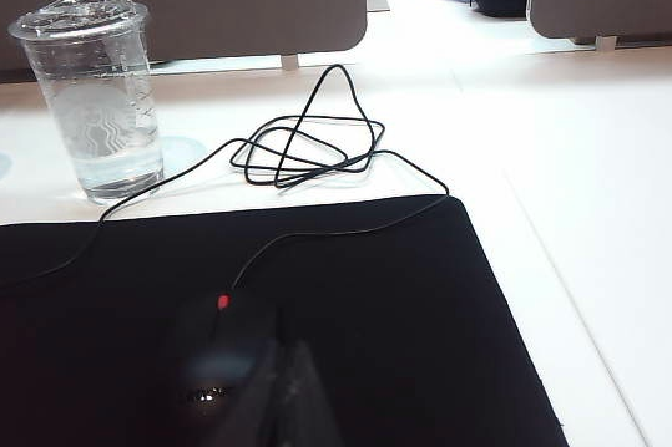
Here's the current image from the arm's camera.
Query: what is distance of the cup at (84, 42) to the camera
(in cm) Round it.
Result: 39
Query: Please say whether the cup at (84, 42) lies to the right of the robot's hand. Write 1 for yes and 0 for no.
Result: 0
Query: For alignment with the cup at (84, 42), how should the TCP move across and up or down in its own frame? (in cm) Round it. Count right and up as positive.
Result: (-18, -6)
